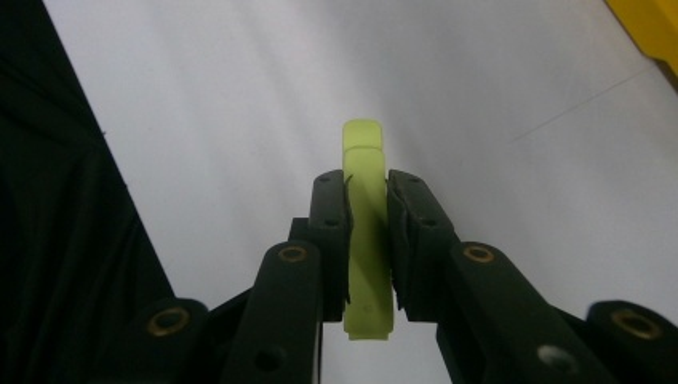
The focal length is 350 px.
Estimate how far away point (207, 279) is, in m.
0.20
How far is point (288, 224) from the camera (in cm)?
20.2
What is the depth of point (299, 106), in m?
0.21
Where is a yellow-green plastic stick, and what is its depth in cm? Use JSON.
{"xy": [368, 316], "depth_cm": 9.4}
